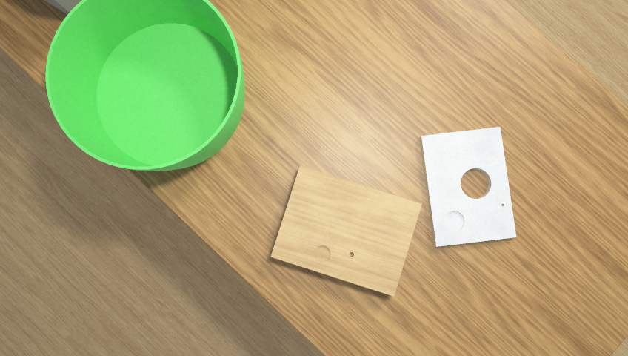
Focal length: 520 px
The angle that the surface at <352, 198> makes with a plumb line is 90 deg.
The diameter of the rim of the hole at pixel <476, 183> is 1.8 in.
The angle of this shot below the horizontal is 86 deg.
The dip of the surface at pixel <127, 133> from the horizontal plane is 0 deg.
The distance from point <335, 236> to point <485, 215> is 8.8 in.
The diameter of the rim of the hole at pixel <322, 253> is 0.9 in.
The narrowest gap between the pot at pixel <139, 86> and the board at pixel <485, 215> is 10.4 in.
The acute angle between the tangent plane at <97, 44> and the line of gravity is 6 deg.
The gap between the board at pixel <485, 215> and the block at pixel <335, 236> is 0.7 in.
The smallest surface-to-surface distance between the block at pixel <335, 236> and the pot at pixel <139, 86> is 4.2 in.
